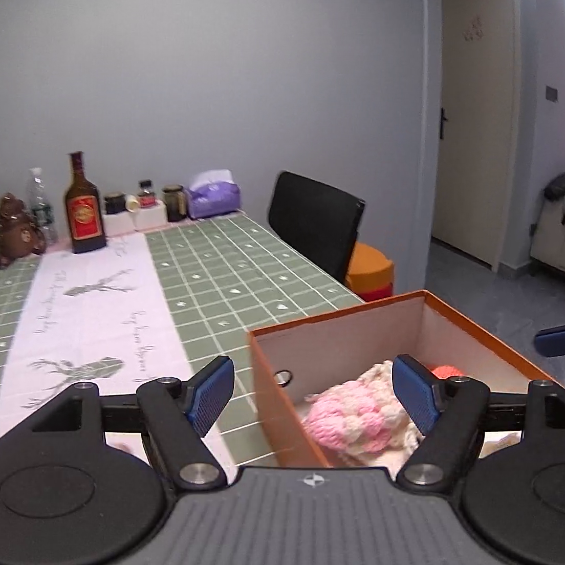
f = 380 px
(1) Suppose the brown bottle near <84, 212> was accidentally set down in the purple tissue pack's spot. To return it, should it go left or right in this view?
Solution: left
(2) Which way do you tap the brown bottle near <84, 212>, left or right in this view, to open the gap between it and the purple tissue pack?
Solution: left
